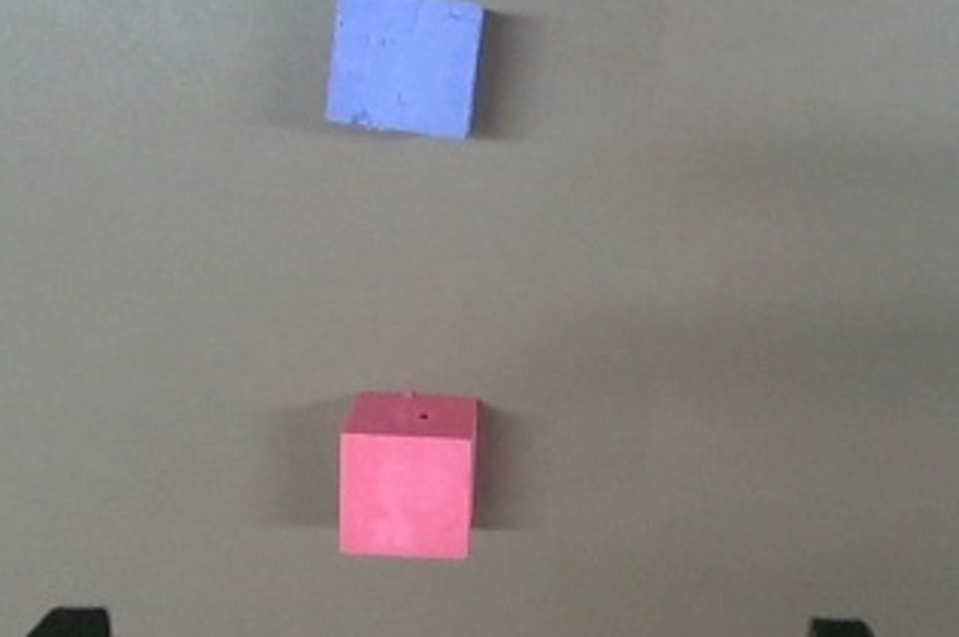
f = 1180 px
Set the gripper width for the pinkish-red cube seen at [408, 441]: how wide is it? Looks like 6.0 cm.
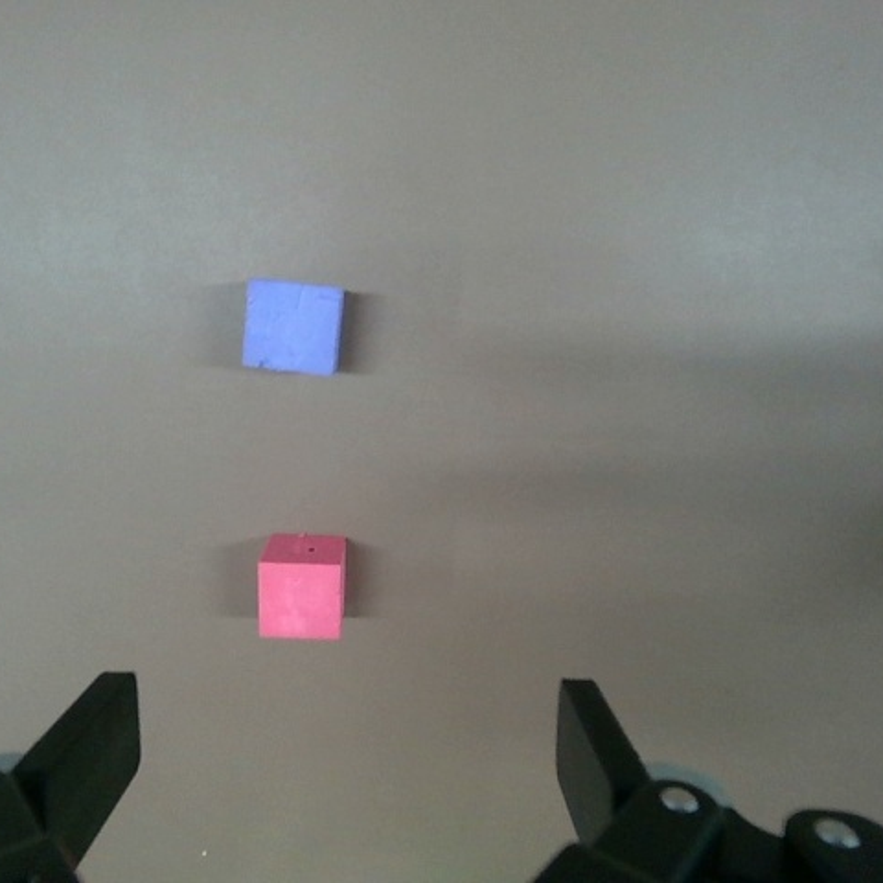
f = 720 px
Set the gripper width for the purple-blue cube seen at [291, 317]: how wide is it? Looks like 6.4 cm.
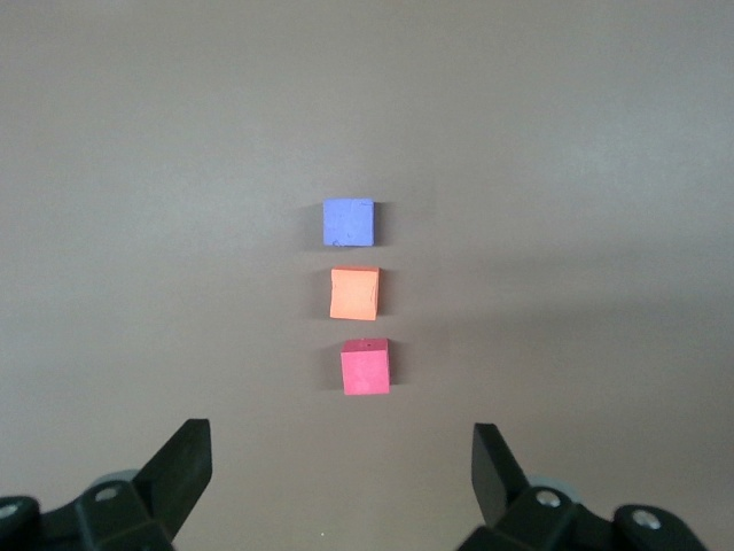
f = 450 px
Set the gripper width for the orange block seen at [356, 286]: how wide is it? Looks like 5.8 cm.
